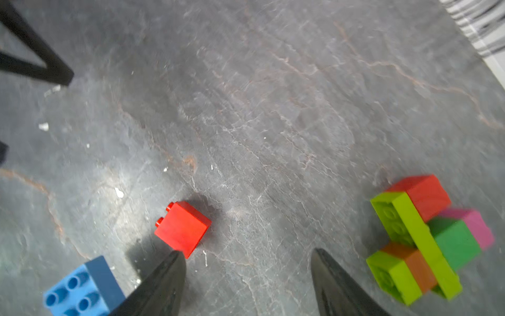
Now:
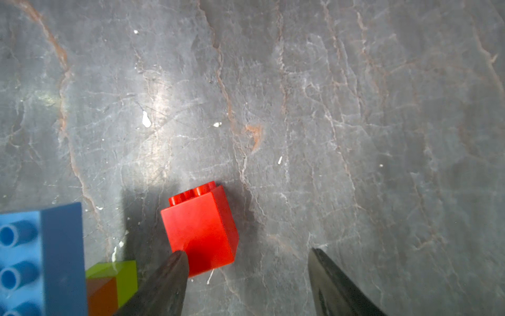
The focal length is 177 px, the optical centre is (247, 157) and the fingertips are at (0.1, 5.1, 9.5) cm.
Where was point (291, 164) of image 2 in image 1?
[219, 165]
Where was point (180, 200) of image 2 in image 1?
[161, 220]
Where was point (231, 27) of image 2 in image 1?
[147, 112]
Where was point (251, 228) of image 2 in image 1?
[215, 215]
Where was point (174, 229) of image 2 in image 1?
[168, 237]
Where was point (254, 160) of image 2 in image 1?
[197, 175]
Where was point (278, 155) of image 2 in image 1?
[209, 165]
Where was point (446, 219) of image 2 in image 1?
[309, 145]
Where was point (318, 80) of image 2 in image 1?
[210, 114]
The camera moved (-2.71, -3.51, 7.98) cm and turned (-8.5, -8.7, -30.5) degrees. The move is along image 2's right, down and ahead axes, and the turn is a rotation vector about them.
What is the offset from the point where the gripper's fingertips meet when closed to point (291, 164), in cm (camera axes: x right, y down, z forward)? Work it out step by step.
In image 1: (219, 165)
Lens distortion: small
Corrected for the turn = (219, 165) rotated by (8.5, 8.7, 30.5) degrees = (251, 132)
Parallax in x = 251 - 291 = -40 px
Pixels from centre = 251 - 247 = 4 px
Depth = (focal length * move right - pixels from centre * move ahead) / parallax = (177 * (-2.71) - 4 * 7.98) / (-40) = (-479.67 - 31.92) / (-40) = -511.59 / (-40) = 12.8 cm
Right of the camera = (x - centre x) * depth / focal length = (291 - 247) * 12.8 / 177 = 3.2 cm
Down from the camera = (y - centre y) * depth / focal length = (164 - 157) * 12.8 / 177 = 0.5 cm
From the fingertips = (right, down, depth) - fingertips = (3.2, 0.5, 12.8) - (0.1, 5.1, 9.5) = (3.1, -4.6, 3.3) cm
Between the fingers? no
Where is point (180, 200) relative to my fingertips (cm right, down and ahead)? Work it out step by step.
In image 1: (161, 220)
Lens distortion: small
Corrected for the turn = (161, 220) rotated by (8.5, 8.7, 30.5) degrees = (181, 149)
Parallax in y = 149 - 200 = -51 px
Pixels from centre = 149 - 157 = -8 px
Depth = (focal length * move down - pixels from centre * move ahead) / parallax = (177 * (-3.51) - (-8) * 7.98) / (-51) = (-621.27 - (-63.84)) / (-51) = -557.43 / (-51) = 10.9 cm
Right of the camera ≈ -4.1 cm
Down from the camera ≈ 2.5 cm
From the fingertips = (right, down, depth) - fingertips = (-4.1, 2.5, 10.9) - (0.1, 5.1, 9.5) = (-4.2, -2.6, 1.4) cm
Between the fingers? no
